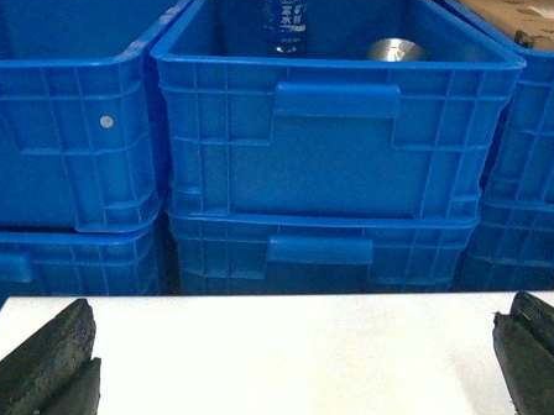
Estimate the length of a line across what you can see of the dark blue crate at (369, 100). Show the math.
Real size ~ 29.6 cm
Edge pixels: (166, 96), (506, 103)
Size in the image = sqrt((506 - 166)**2 + (103 - 96)**2) = 340 px
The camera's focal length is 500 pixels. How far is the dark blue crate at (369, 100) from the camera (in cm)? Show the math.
Distance from the camera = focal length * real size / size in the image = 500 * 29.6 / 340 = 43.5 cm
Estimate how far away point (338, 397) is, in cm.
37.9
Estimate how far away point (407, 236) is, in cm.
50.0
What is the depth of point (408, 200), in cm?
48.5
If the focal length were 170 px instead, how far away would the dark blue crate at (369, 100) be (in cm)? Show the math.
Distance from the camera = focal length * real size / size in the image = 170 * 29.6 / 340 = 14.8 cm
